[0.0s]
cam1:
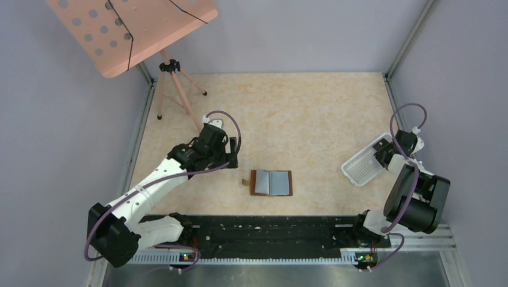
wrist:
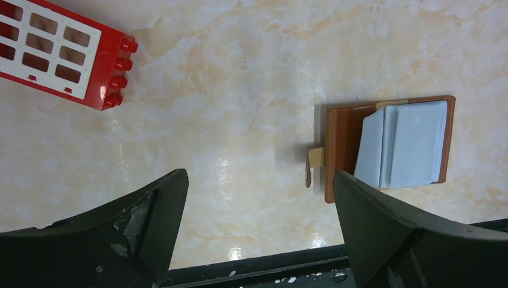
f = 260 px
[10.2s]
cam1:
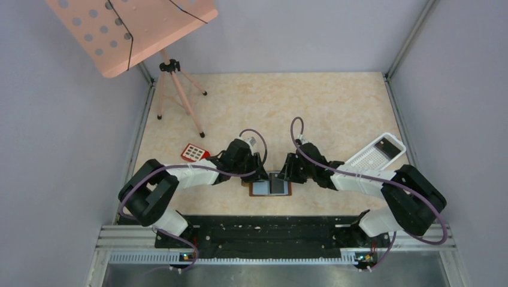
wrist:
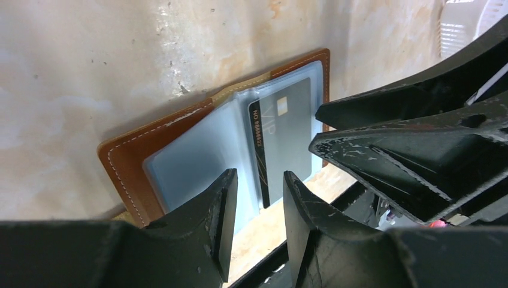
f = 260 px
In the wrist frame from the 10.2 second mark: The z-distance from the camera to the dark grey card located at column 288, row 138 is 18cm.
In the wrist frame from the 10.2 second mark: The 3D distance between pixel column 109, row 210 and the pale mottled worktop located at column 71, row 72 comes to 7cm.
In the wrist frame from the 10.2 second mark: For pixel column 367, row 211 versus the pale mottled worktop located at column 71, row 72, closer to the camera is the pale mottled worktop located at column 71, row 72.
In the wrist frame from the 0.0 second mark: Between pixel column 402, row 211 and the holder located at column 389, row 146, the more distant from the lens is the holder located at column 389, row 146.
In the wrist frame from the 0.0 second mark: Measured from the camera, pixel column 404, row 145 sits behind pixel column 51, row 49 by 10cm.
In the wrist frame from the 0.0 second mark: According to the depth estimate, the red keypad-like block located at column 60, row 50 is 19cm from the camera.
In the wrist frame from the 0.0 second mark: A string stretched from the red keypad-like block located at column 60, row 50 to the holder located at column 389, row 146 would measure 31cm.
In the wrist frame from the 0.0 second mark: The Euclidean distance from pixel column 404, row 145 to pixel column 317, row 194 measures 11cm.
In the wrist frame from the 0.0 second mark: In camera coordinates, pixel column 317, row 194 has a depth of 29cm.
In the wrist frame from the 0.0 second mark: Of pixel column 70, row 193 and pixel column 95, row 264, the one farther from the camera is pixel column 70, row 193.
